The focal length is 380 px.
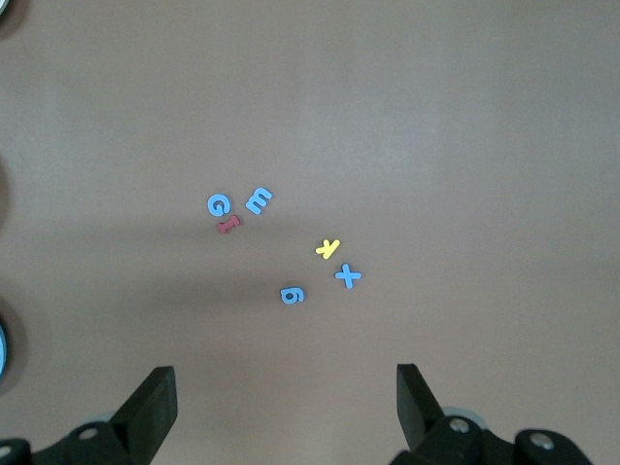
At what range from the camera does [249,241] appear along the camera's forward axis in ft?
1.814

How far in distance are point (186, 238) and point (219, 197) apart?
0.258 ft

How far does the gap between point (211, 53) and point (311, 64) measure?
0.139 metres

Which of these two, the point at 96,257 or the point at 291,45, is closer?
the point at 291,45

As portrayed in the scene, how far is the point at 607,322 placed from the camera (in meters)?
0.578

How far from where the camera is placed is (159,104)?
524 mm

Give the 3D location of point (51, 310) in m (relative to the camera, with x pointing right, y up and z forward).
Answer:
(-0.389, -0.118, 0.564)

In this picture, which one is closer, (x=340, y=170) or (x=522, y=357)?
(x=340, y=170)

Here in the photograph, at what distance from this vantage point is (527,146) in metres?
0.538

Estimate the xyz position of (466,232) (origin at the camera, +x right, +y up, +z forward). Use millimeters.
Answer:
(233, -1, 555)

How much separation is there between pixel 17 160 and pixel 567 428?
937 mm

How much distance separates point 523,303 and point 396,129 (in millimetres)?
328

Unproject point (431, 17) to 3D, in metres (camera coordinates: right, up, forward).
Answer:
(0.167, 0.296, 0.512)

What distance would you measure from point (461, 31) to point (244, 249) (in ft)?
1.417

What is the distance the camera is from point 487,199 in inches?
21.60

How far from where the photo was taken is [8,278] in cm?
55.6

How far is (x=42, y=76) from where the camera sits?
1.697 ft

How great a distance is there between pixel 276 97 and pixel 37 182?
0.364m

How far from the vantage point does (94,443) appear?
0.327ft

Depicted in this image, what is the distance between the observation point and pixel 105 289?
560 millimetres

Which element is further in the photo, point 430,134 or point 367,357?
point 367,357
